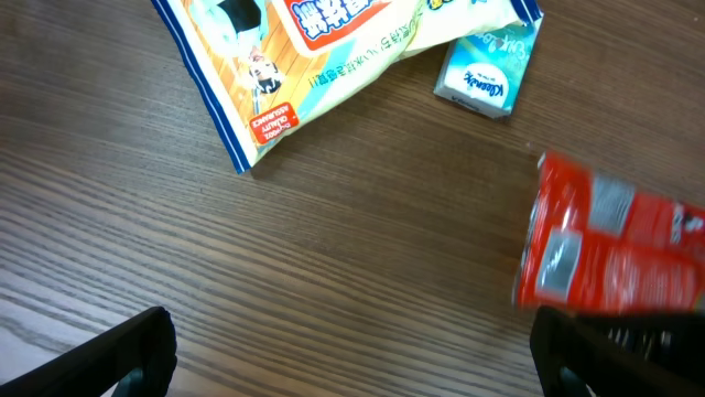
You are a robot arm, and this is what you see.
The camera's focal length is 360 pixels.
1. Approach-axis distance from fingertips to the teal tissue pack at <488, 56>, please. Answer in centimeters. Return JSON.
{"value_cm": 18.7}
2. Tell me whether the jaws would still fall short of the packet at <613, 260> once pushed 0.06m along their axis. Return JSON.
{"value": true}
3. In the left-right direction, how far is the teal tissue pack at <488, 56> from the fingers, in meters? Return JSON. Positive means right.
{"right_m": 0.092}
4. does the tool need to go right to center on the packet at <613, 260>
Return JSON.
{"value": true}
